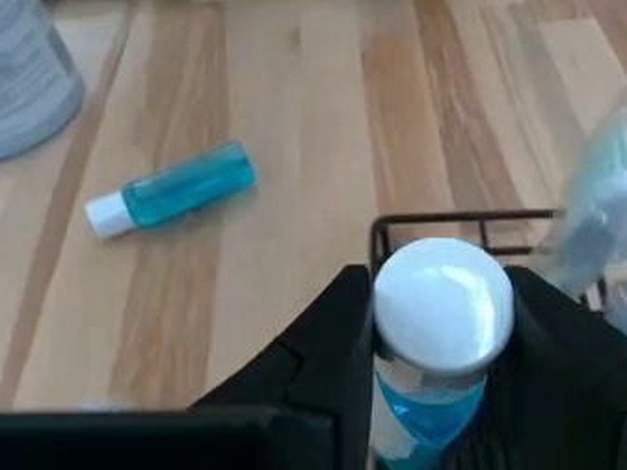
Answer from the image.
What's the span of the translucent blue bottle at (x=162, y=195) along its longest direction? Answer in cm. 9.0 cm
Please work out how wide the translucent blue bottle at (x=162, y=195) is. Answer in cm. 2.6 cm
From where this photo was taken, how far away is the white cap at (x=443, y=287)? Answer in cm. 9.4 cm
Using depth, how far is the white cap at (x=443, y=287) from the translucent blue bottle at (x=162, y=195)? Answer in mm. 272 mm
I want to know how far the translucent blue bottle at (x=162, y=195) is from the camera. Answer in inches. 13.1 in
